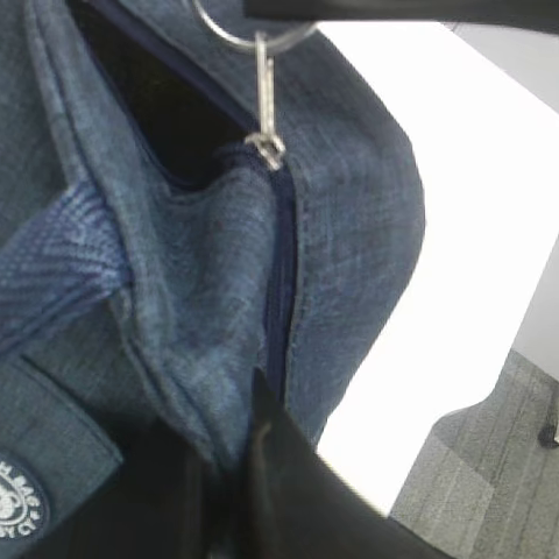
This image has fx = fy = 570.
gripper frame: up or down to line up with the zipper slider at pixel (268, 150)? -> up
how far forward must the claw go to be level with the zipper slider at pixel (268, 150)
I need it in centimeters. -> roughly 1.7 cm
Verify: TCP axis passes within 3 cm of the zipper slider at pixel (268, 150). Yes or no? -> no
